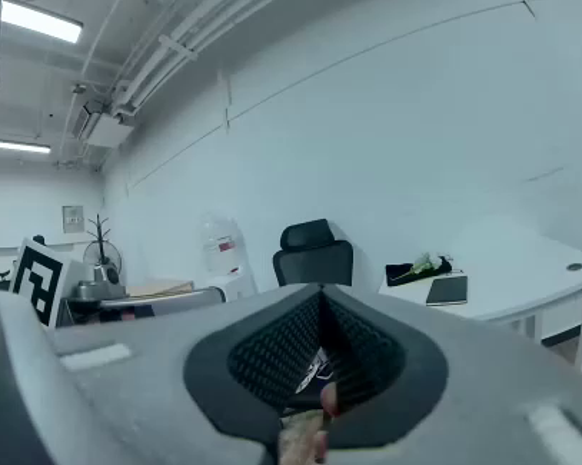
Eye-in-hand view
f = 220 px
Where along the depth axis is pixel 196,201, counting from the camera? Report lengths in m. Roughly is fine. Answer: about 2.1 m
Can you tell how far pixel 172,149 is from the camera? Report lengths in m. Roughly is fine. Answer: about 2.2 m
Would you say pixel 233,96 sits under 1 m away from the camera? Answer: no
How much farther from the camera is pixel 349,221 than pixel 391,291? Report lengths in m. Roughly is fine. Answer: about 0.3 m
